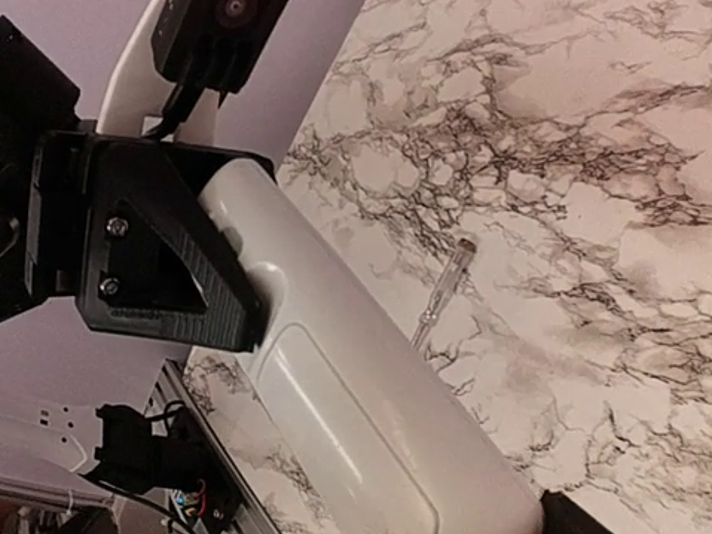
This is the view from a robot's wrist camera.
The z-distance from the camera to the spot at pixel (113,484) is 468 millimeters.
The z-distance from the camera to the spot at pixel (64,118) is 204 millimeters.
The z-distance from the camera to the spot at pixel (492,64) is 450 millimeters.
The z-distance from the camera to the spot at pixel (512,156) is 401 millimeters.
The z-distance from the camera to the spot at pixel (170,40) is 153 millimeters.
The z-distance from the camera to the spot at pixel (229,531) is 492 millimeters.
